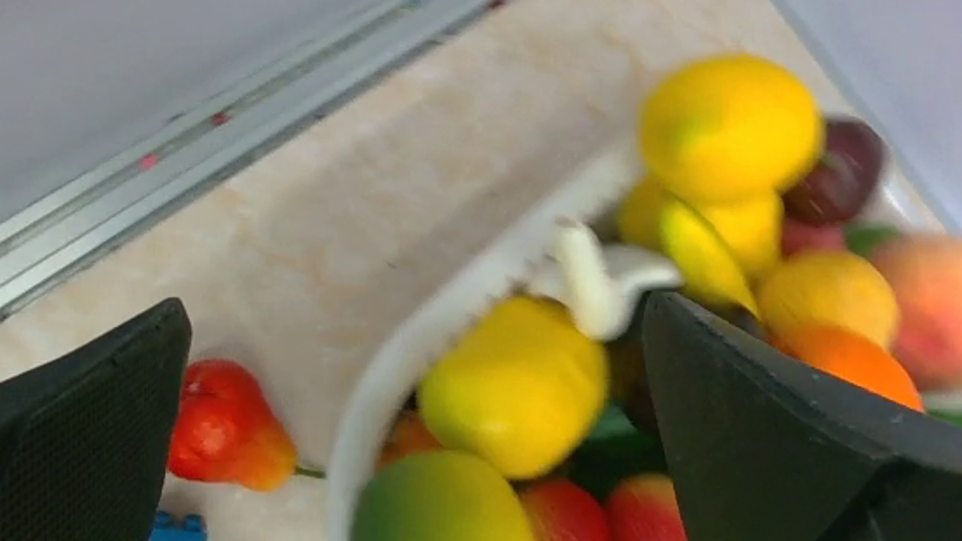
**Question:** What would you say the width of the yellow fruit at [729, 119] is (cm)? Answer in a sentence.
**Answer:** Measured across, the yellow fruit at [729, 119] comes to 7.0 cm.

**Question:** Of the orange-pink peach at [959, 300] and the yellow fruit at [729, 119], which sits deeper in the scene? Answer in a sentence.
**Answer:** Measured from the camera, the farther of the orange-pink peach at [959, 300] and the yellow fruit at [729, 119] is the orange-pink peach.

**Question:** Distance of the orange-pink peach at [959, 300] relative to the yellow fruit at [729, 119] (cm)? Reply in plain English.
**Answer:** Straight-line distance, the yellow fruit at [729, 119] to the orange-pink peach at [959, 300]: 15.8 cm.

